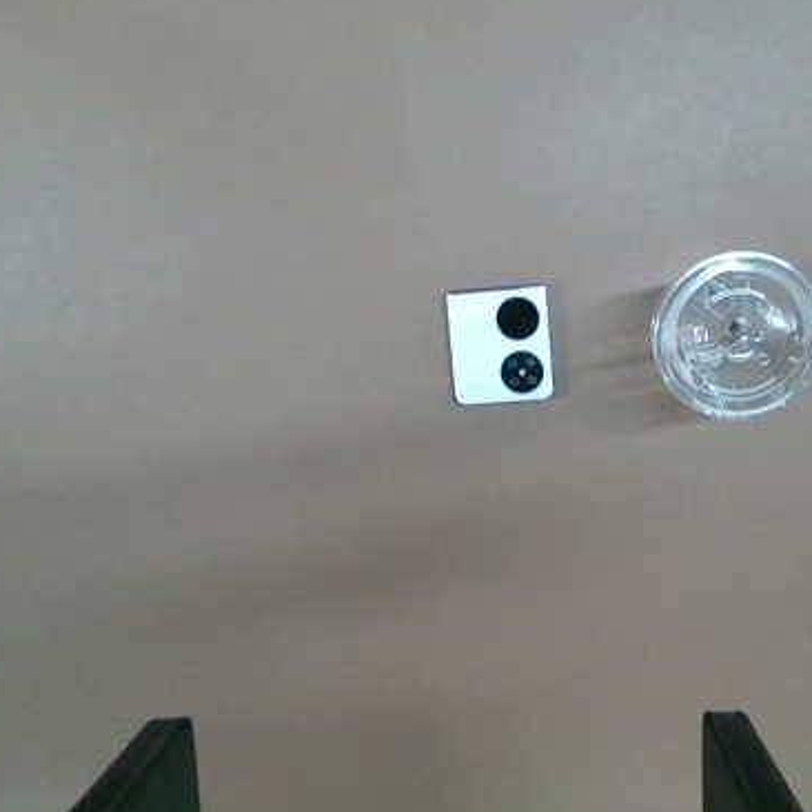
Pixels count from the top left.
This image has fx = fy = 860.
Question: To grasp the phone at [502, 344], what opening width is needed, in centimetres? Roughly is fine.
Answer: 8 centimetres

